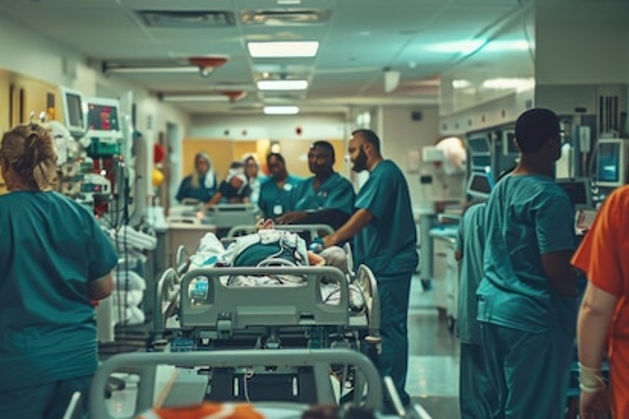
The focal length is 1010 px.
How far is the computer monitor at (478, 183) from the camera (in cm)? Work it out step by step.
Edges: (480, 171), (480, 199)
Actual span ≈ 21.1 cm
Span in the image = 199 - 171 = 28 px
Distance = focal length * actual span / span in the image = 1010 * 21.1 / 28 = 761.1 cm
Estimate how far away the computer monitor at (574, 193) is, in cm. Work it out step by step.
Edges: (558, 185), (589, 185)
Actual span ≈ 15.5 cm
Span in the image = 589 - 558 = 31 px
Distance = focal length * actual span / span in the image = 1010 * 15.5 / 31 = 505.0 cm
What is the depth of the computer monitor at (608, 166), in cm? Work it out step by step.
Edges: (611, 138), (611, 188)
Actual span ≈ 29.8 cm
Span in the image = 188 - 138 = 50 px
Distance = focal length * actual span / span in the image = 1010 * 29.8 / 50 = 602.0 cm
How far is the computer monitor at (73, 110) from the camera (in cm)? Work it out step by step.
Edges: (72, 90), (77, 137)
Actual span ≈ 30.9 cm
Span in the image = sqrt((77 - 72)^2 + (137 - 90)^2) = 47 px
Distance = focal length * actual span / span in the image = 1010 * 30.9 / 47 = 664.0 cm
